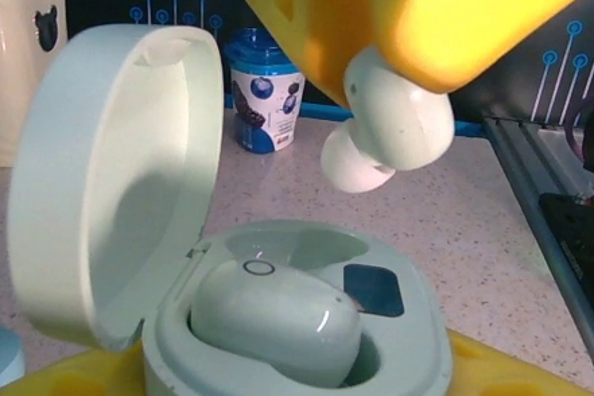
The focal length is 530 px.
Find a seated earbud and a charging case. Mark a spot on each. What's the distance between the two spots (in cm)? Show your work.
Seated earbud: at (261, 310), depth ≈ 5.9 cm
Charging case: at (121, 138), depth ≈ 7.7 cm
Gap across the image ≈ 3.0 cm
Depth gap = 7.7 − 5.9 = 1.8 cm
Straight-line distance = √(gap across the image² + depth gap²) = √(3.0² + 1.8²) = 3.5 cm
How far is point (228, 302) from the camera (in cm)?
6.0
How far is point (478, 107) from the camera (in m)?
0.69
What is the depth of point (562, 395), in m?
0.06
